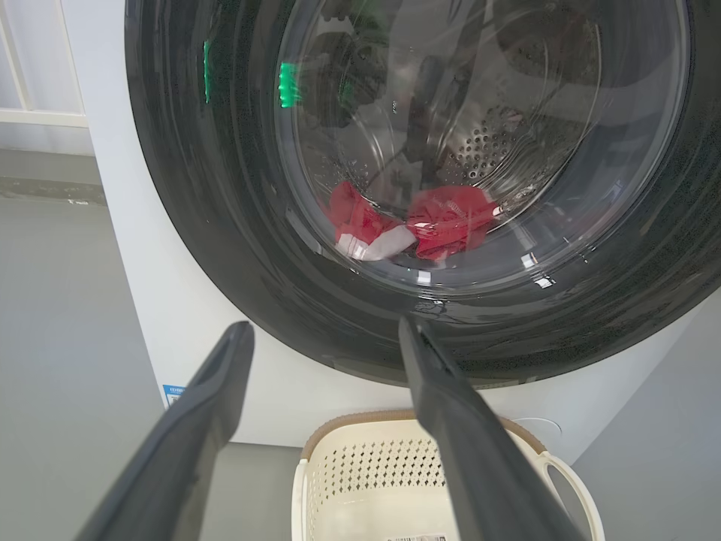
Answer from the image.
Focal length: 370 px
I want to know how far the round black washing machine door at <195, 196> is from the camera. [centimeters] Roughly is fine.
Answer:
I'd estimate 27 centimeters.
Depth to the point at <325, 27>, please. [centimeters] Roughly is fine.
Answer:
It's 26 centimeters away.
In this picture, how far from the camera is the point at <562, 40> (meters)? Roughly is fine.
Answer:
0.29 meters.
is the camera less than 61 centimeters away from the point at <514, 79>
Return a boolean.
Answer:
true
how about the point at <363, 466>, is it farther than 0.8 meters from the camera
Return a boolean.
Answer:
false
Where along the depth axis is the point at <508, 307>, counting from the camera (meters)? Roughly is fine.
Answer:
Maybe 0.35 meters.
